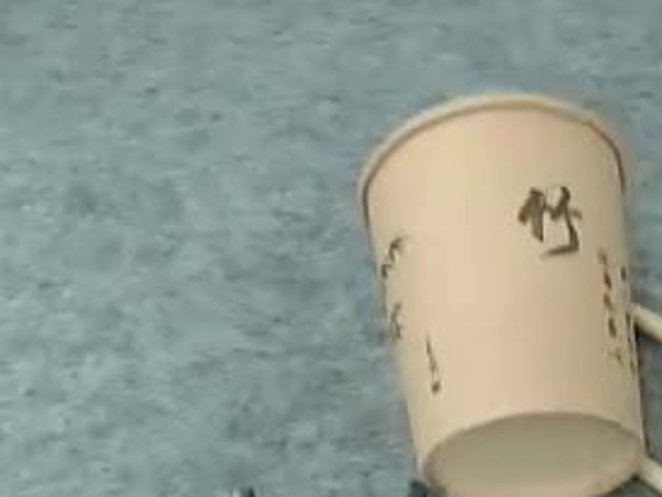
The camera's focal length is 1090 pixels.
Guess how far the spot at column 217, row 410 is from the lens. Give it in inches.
11.9 inches
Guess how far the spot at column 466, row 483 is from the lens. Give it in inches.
10.3 inches
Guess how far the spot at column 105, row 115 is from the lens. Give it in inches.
15.8 inches
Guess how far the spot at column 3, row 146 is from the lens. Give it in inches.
15.4 inches
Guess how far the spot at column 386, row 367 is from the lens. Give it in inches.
12.2 inches
